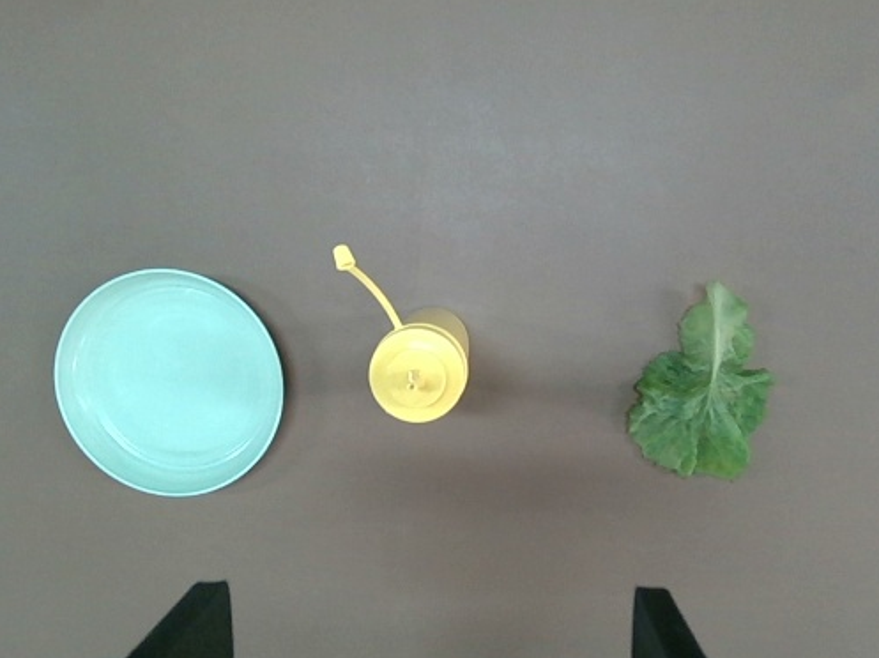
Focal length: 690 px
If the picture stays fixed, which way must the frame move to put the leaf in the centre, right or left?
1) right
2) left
1

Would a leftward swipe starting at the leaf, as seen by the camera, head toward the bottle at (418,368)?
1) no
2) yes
2

